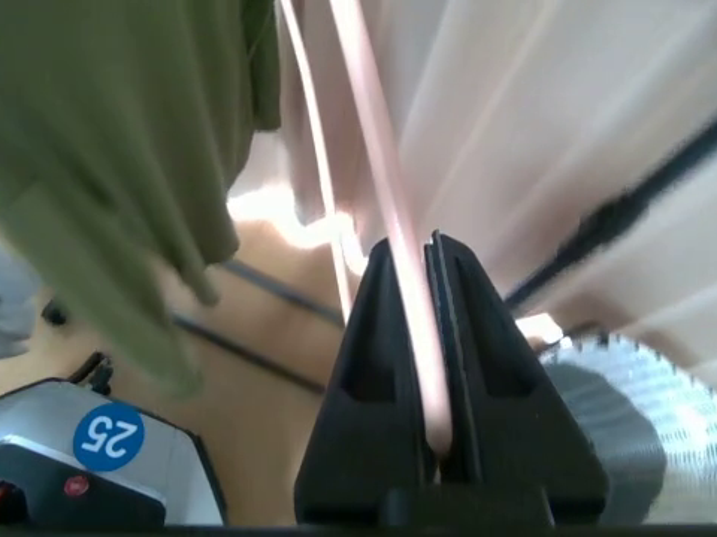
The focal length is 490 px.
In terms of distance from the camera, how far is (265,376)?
1.014 meters

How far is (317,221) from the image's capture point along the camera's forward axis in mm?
1118

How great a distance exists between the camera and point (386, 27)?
0.602 metres

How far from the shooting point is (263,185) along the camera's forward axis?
1.111m

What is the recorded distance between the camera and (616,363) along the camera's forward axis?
32.63 inches

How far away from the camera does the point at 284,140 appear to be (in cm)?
88.8

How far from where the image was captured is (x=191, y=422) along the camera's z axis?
3.156 ft

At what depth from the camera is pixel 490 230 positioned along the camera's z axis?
3.090 feet

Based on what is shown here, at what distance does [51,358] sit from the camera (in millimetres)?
1011
